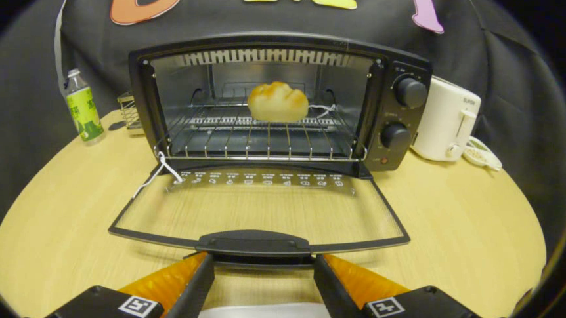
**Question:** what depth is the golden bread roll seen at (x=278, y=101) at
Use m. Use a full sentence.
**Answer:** The camera sees the golden bread roll seen at (x=278, y=101) at a depth of 0.221 m.

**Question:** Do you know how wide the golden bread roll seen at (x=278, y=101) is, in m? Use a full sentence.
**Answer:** The physical width of the golden bread roll seen at (x=278, y=101) comes out to 0.069 m.

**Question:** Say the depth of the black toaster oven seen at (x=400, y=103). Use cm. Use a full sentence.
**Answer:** The black toaster oven seen at (x=400, y=103) has a depth from the camera of 18.3 cm.

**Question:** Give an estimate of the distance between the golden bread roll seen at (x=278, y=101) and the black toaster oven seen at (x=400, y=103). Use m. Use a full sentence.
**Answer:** The black toaster oven seen at (x=400, y=103) lies at a distance from the golden bread roll seen at (x=278, y=101) of about 0.136 m.

